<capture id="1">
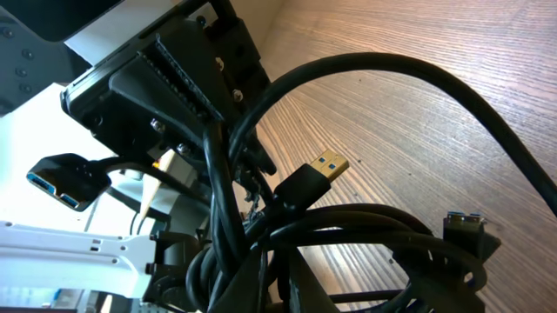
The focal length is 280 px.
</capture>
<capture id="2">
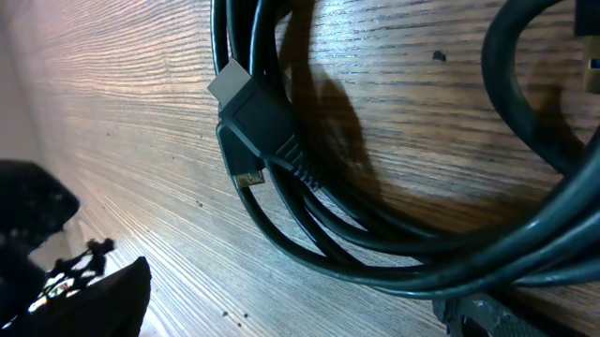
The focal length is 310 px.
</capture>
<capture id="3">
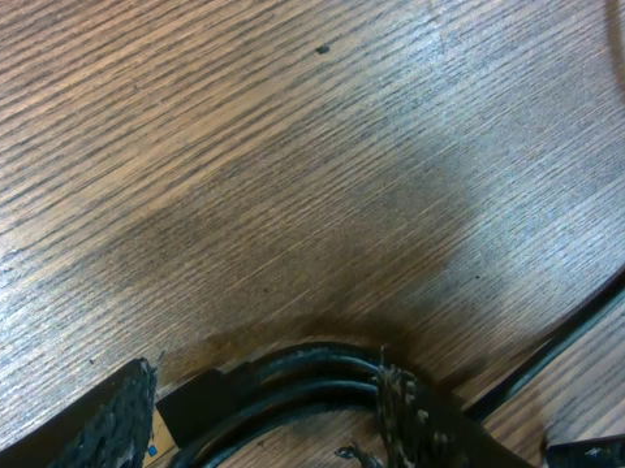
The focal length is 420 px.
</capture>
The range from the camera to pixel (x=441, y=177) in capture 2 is four inches.
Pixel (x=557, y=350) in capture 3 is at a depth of seven inches.
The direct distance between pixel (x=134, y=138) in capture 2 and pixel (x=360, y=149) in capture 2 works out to eight inches.
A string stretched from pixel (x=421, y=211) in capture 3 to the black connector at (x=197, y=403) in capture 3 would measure four inches.
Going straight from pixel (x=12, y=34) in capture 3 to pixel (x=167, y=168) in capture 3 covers two inches.
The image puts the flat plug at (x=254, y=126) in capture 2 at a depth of four inches.
